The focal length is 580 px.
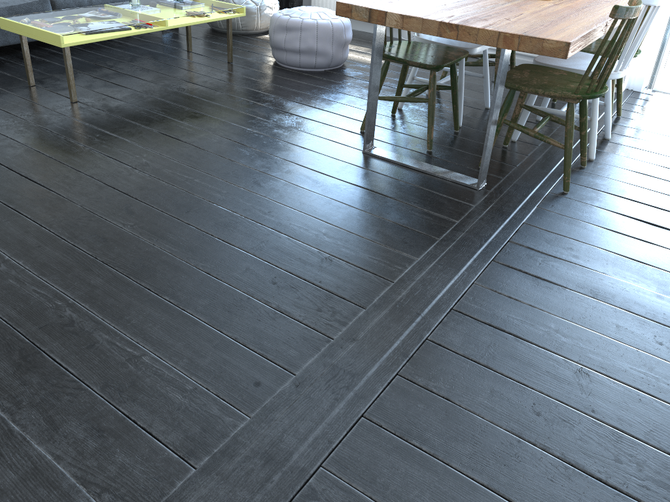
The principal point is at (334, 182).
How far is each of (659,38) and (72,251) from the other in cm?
399

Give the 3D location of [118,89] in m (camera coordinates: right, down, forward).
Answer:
(-1.31, -0.56, 3.49)

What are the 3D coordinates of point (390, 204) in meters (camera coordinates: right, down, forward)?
(0.23, 0.09, 2.39)

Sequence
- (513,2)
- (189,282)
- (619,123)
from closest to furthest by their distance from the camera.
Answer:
1. (189,282)
2. (513,2)
3. (619,123)

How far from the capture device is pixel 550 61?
2945 millimetres

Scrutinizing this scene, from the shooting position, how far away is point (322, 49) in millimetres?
4022

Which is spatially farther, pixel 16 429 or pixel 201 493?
pixel 16 429

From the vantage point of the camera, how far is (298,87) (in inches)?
148

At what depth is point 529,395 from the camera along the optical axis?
4.92ft

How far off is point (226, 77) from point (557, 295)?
2674 mm

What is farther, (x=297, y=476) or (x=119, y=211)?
(x=119, y=211)

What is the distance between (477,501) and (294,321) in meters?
0.69

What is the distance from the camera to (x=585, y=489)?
1.27 metres

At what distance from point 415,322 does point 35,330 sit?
3.55ft

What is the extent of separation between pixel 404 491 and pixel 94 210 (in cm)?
154

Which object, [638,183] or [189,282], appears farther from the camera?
[638,183]

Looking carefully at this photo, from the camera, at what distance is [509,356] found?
1625 millimetres

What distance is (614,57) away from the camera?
240 centimetres

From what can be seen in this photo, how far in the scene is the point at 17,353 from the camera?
5.00ft

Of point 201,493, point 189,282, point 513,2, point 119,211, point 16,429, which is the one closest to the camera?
point 201,493

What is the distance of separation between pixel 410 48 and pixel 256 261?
156 cm

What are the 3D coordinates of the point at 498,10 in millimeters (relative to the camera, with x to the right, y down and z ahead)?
(736, -774, 2598)

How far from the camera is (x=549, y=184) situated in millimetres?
2656
